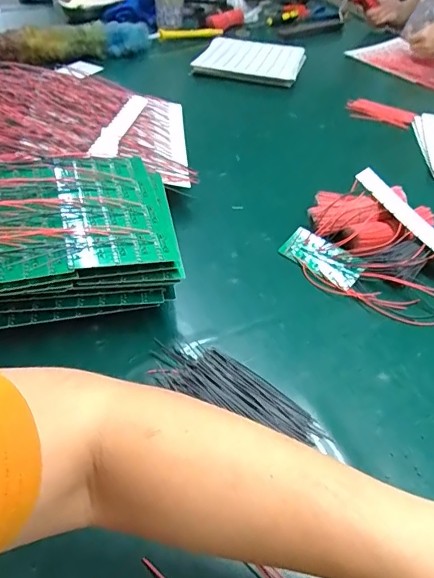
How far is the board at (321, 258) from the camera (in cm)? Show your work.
Edges: (287, 239), (358, 279)
Real size ≈ 9.9 cm
Size in pixels = √((358 - 287)² + (279 - 239)²) = 81 px
Focal length ≈ 460 px
Distance = focal length · real size / size in pixels = 460 · 9.9 / 81 = 56.2 cm
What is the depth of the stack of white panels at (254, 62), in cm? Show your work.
Edges: (200, 54), (301, 68)
Real size ≈ 22.9 cm
Size in pixels = √((301 - 200)² + (68 - 54)²) = 102 px
Distance = focal length · real size / size in pixels = 460 · 22.9 / 102 = 103.3 cm
